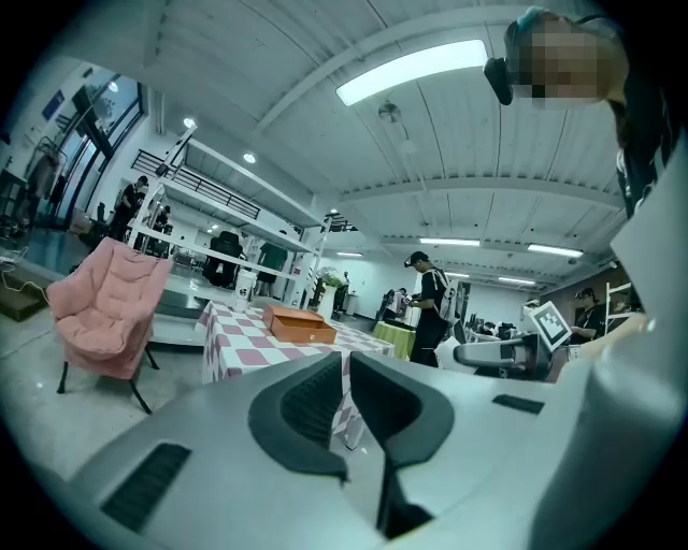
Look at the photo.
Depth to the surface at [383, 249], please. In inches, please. About 189.7 inches
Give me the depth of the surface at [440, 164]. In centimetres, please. About 174.7 centimetres
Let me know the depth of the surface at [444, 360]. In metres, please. About 0.195 metres
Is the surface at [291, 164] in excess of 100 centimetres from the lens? Yes
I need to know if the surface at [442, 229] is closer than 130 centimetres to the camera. No
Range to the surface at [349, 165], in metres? About 2.260 metres
